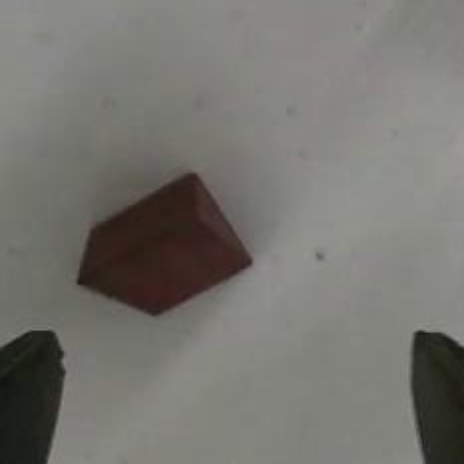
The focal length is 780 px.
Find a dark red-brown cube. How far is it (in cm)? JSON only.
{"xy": [162, 243], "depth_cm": 16.3}
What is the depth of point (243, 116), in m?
0.177
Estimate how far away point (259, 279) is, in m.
0.196
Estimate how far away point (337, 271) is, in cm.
19.7
